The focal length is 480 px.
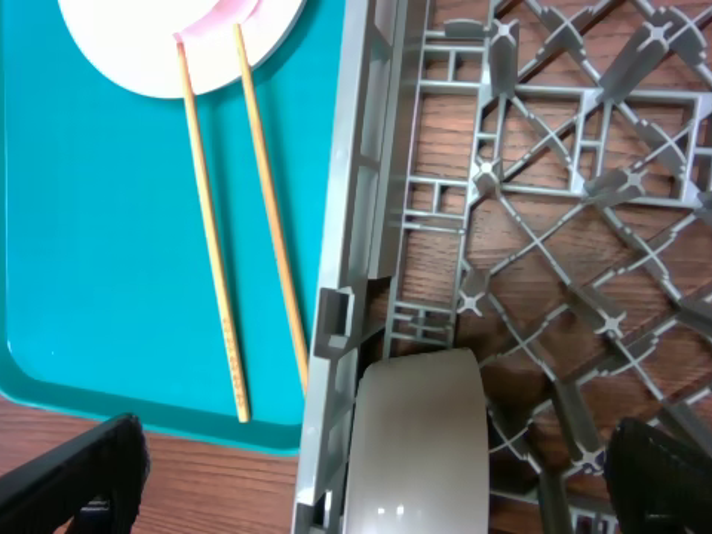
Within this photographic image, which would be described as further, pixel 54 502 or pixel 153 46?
pixel 153 46

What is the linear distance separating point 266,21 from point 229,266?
0.151 meters

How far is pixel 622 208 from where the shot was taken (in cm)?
24.4

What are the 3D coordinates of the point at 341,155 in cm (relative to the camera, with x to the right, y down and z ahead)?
(-0.5, -4.4, 18.9)

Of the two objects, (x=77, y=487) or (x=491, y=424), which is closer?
(x=77, y=487)

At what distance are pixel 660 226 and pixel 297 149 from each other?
0.208 m

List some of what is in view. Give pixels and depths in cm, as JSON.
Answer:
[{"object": "white bowl", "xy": [416, 432], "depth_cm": 17.1}]

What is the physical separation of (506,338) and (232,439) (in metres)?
0.184

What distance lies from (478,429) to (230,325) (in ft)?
0.623

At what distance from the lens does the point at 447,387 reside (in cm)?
18.3

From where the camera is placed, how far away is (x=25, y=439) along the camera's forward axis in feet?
1.290

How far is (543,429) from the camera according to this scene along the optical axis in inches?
10.48

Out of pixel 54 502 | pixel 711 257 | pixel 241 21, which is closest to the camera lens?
pixel 54 502

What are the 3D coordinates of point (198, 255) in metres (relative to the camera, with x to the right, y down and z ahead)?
(-0.106, -0.008, 0.328)

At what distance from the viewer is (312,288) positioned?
304mm

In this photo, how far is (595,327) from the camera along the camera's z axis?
0.590 ft

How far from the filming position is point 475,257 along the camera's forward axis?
0.271 meters

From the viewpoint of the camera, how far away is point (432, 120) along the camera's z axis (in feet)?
0.889
